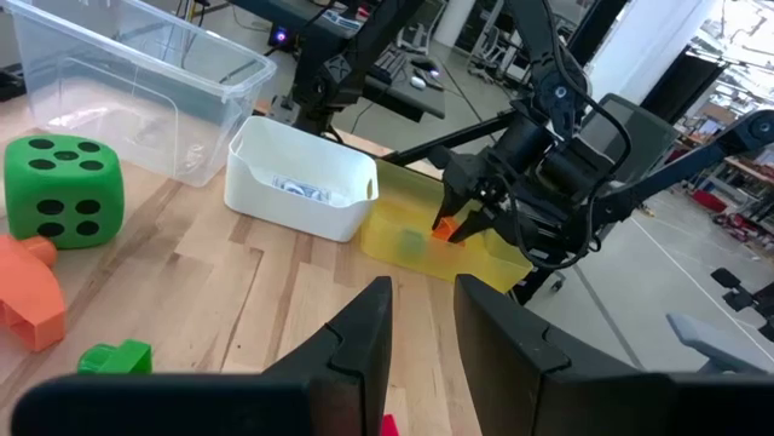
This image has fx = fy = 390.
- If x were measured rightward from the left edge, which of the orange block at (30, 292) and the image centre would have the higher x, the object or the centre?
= the centre
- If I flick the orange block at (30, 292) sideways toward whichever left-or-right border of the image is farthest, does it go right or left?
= right
